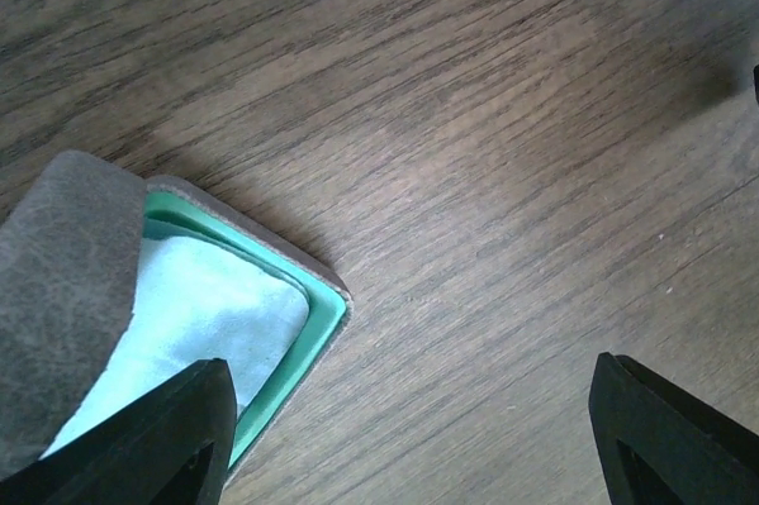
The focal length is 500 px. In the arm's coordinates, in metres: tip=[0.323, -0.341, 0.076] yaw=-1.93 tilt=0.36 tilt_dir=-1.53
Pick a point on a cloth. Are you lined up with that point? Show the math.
Cloth: at (207, 305)
Where the gripper would land: (342, 257)
Error right in the picture ≈ -0.040 m
Error up in the picture ≈ -0.004 m
Picture right, in the arm's axes = (cos(yaw), sin(yaw)) = (cos(-1.93), sin(-1.93)) = (-0.352, -0.936)
Picture up, in the arm's axes = (-sin(yaw), cos(yaw)) = (0.936, -0.352)
Move = error right · picture right + error up · picture up = -0.040 · (-0.352, -0.936) + (-0.004) · (0.936, -0.352) = (0.010, 0.039) m
Goal = tip + move = (0.323, -0.341) + (0.010, 0.039) = (0.333, -0.302) m
Distance to move = √(0.010² + 0.039²) = 0.040 m
Lined up (within 0.02 m)? 0.040 ≥ 0.02, so no
